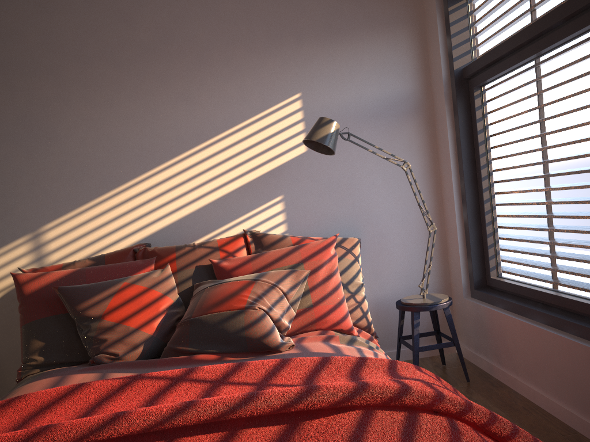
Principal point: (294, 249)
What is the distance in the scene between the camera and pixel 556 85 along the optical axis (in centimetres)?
239

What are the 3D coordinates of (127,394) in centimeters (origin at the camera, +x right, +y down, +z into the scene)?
(-54, 47, 165)

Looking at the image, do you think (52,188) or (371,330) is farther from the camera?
(52,188)

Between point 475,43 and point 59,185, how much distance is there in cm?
271

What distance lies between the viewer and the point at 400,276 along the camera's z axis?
3.47m

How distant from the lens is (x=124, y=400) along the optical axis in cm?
163

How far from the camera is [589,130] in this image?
87.0 inches

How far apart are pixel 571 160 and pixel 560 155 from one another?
3.4 inches

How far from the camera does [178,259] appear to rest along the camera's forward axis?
2.97 meters

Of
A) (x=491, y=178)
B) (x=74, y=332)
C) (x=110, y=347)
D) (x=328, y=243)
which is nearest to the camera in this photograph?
(x=110, y=347)

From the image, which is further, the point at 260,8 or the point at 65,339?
the point at 260,8

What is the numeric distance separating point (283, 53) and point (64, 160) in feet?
5.04

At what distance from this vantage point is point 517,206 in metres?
2.86

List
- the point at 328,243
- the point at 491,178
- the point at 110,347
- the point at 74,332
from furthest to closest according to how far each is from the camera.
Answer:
the point at 491,178 → the point at 328,243 → the point at 74,332 → the point at 110,347

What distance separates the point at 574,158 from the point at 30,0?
125 inches

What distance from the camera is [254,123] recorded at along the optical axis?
10.8 feet

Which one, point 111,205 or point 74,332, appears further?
point 111,205

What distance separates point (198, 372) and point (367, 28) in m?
2.58

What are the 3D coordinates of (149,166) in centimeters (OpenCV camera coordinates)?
(-92, -53, 324)

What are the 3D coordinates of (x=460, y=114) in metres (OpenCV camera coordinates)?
(1.03, -0.84, 3.18)

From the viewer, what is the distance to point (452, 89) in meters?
3.21

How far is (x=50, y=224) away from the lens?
321 centimetres

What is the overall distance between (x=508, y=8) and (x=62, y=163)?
2.73 meters
